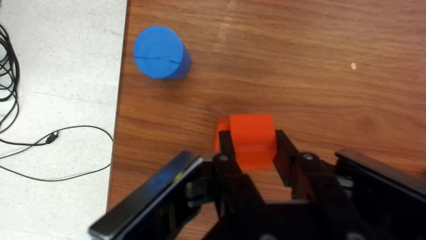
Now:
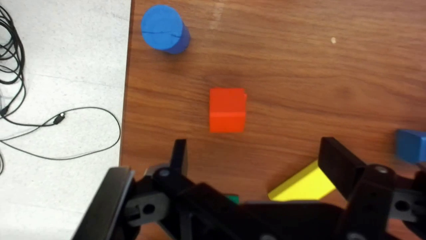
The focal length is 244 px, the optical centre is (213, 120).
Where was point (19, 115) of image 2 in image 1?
[11, 133]
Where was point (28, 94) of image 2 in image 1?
[21, 112]
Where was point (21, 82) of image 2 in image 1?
[14, 100]
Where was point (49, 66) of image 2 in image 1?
[44, 83]
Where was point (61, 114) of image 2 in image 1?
[54, 132]
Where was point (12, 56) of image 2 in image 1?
[7, 73]
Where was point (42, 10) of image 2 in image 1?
[39, 28]
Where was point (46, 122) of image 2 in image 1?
[39, 141]
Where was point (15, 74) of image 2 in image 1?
[8, 91]
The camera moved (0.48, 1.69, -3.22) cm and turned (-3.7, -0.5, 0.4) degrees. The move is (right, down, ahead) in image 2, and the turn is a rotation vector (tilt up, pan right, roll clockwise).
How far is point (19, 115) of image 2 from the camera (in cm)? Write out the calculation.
In image 1: (11, 133)
Lens distortion: small
Without the rotation = (11, 133) rotated by (3.7, 0.5, -0.4) degrees = (15, 119)
Parallax in x = 15 - 19 = -4 px, too small to triangulate
Estimated depth ≈ 104.1 cm
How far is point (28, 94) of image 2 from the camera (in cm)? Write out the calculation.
In image 1: (21, 112)
Lens distortion: small
Without the rotation = (21, 112) rotated by (3.7, 0.5, -0.4) degrees = (24, 98)
Parallax in x = 24 - 28 = -4 px, too small to triangulate
Estimated depth ≈ 101.9 cm
